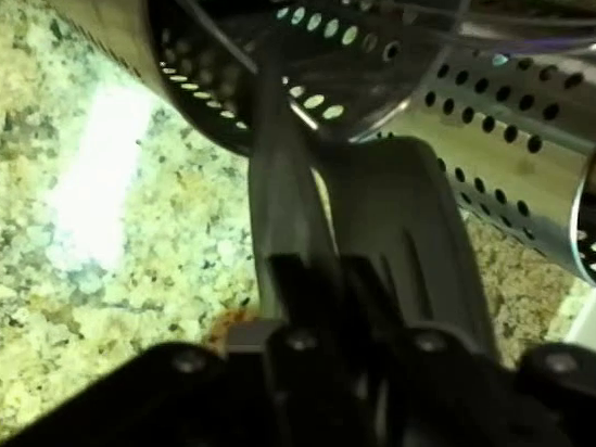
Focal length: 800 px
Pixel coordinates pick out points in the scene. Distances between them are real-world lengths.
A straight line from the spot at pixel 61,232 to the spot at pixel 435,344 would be thirty-five centimetres long.
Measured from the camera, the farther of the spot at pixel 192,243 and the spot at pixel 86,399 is the spot at pixel 192,243.
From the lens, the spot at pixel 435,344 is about thirteen centimetres away.
